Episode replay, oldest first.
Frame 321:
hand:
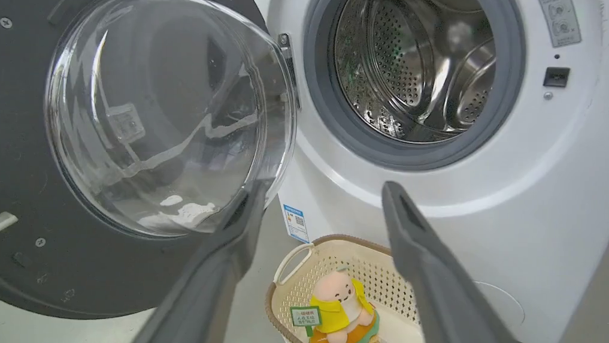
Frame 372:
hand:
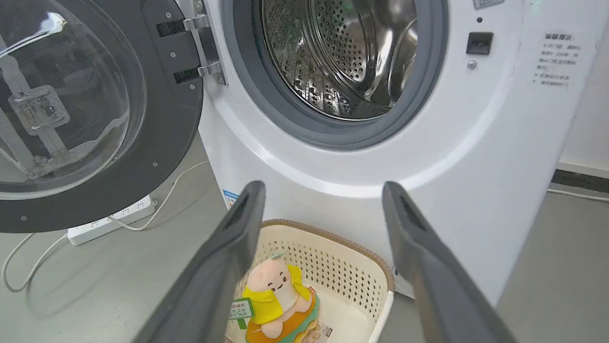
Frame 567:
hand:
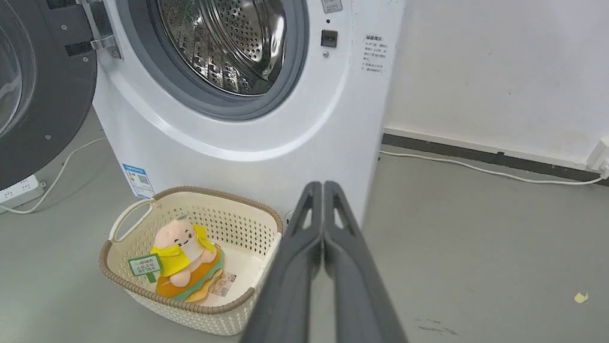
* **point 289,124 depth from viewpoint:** 51.8 cm
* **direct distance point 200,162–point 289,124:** 23.2 cm
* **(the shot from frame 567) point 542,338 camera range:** 54.1 cm
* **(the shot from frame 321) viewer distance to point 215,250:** 8.2 cm
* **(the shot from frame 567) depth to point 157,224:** 63.3 cm
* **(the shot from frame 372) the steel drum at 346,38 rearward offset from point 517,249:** 37.8 cm
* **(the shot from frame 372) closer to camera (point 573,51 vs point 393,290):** point 573,51
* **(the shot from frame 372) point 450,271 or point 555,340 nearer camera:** point 450,271
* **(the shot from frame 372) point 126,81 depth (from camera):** 43.9 cm
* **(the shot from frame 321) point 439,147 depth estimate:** 44.7 cm
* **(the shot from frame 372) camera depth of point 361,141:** 43.6 cm
